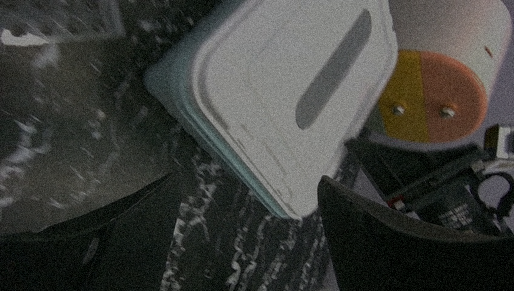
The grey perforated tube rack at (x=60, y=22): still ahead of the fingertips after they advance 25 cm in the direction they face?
no
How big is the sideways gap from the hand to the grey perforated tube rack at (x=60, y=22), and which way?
left 17.2 cm
